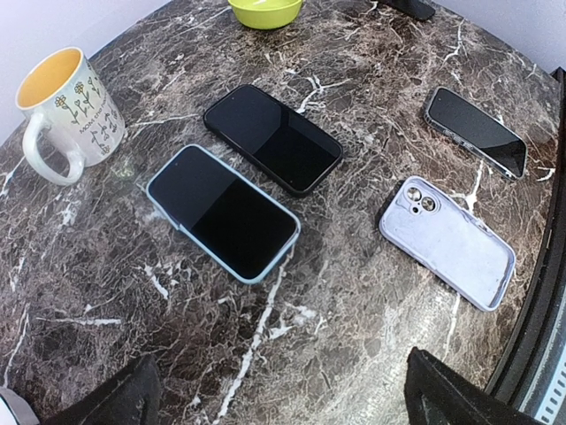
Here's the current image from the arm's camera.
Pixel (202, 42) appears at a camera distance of 39.4 centimetres.
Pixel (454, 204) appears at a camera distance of 27.7 centimetres.
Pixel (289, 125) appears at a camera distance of 31.1 centimetres.
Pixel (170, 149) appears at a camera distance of 31.9 centimetres.
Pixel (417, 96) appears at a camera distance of 34.1 centimetres.
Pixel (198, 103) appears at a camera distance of 34.4 centimetres.
